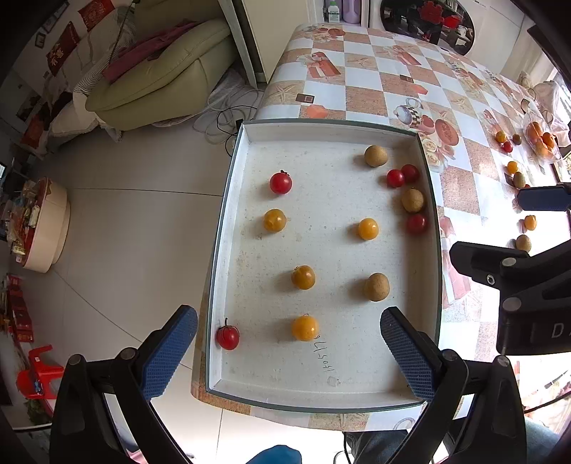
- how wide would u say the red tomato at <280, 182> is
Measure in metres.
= 0.023
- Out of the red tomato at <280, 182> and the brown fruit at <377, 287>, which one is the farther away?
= red tomato
